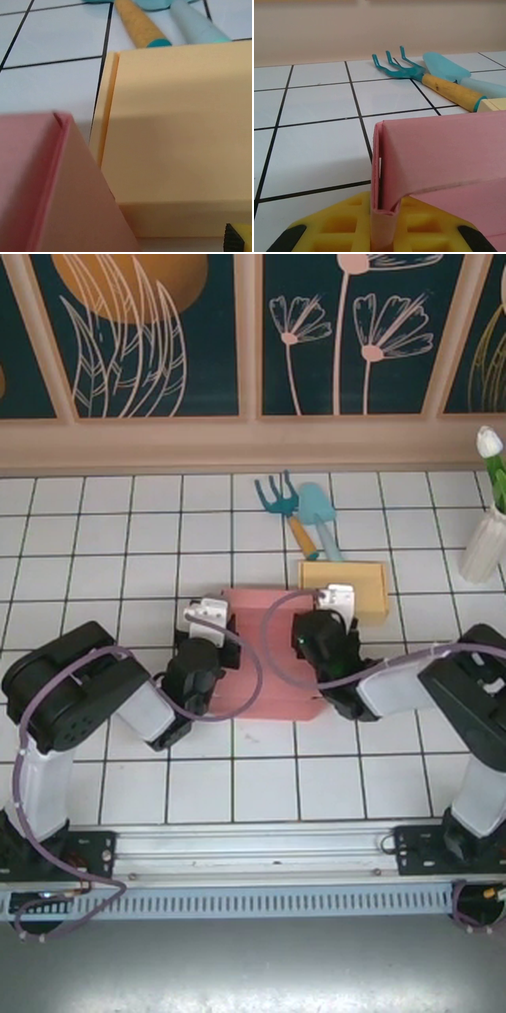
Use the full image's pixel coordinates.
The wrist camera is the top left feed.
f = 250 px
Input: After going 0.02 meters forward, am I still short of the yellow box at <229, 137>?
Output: yes
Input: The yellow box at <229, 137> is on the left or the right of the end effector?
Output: right
